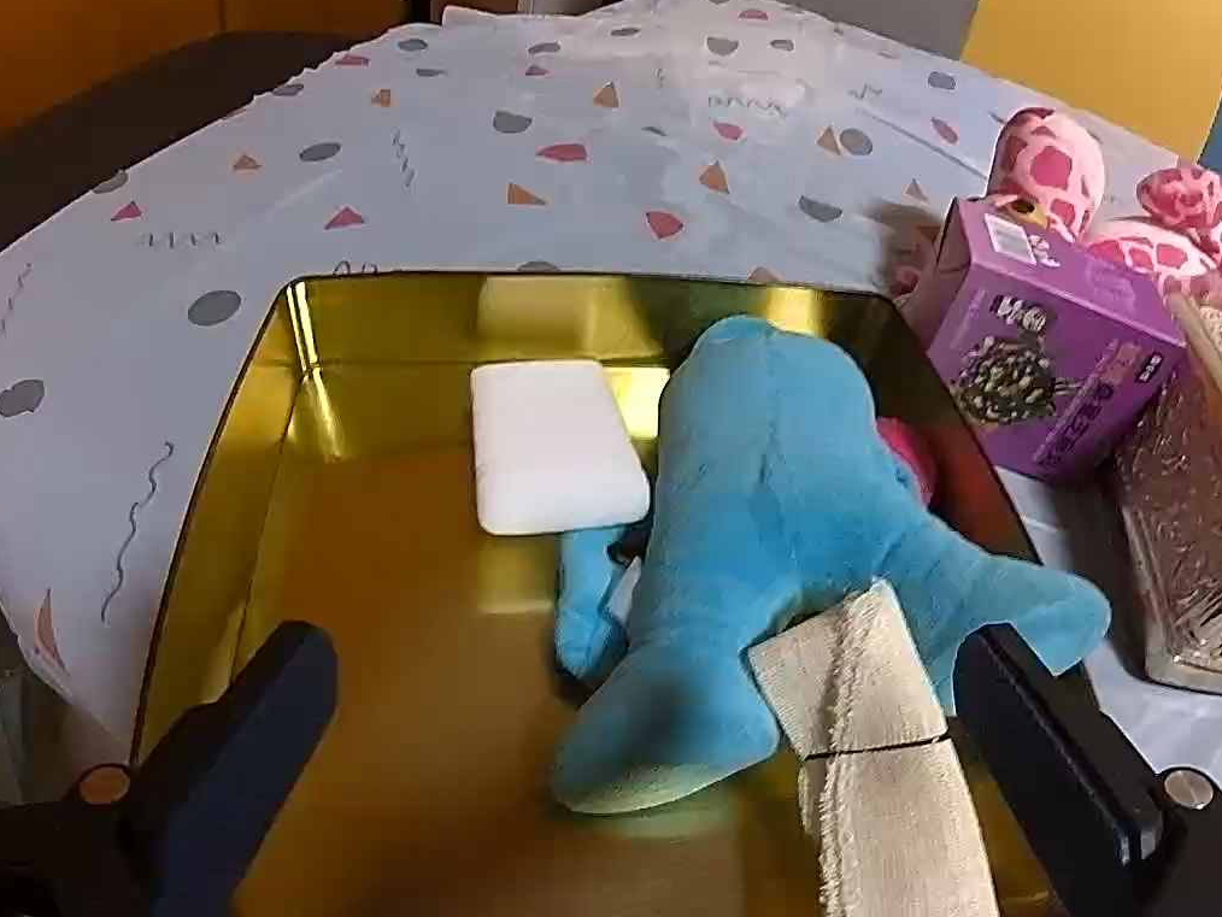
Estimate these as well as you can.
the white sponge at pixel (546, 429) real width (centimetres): 5.5
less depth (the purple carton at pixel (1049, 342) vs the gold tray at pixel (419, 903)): gold tray
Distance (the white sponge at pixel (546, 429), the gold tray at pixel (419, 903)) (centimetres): 16.8
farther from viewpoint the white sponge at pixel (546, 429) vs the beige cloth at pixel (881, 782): white sponge
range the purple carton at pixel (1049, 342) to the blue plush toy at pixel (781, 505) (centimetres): 15.5
